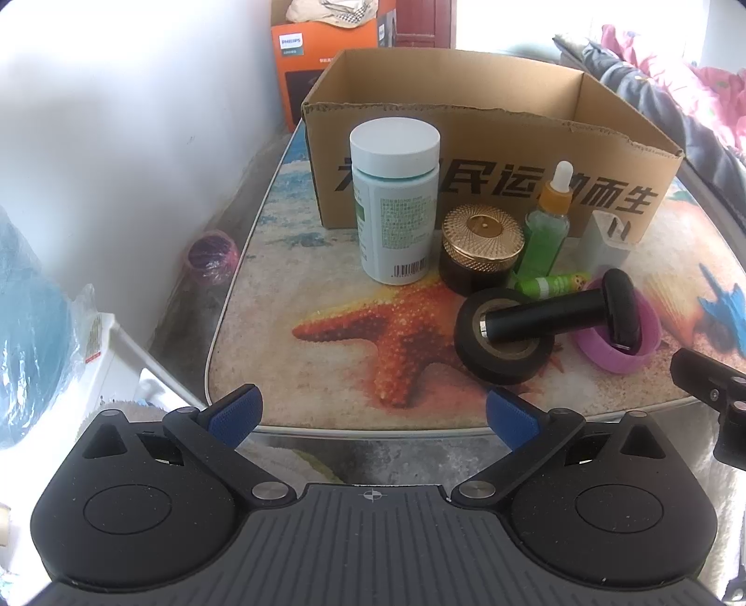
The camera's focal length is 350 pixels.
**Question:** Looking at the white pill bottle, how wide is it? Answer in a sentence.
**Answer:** The width across the white pill bottle works out to 46 millimetres.

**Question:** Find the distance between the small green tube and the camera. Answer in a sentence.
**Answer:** From the viewpoint of this photo, the small green tube is 216 millimetres away.

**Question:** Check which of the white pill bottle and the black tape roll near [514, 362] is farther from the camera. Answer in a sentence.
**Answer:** In terms of distance to the camera, between the white pill bottle and the black tape roll near [514, 362] the larger belongs to the black tape roll.

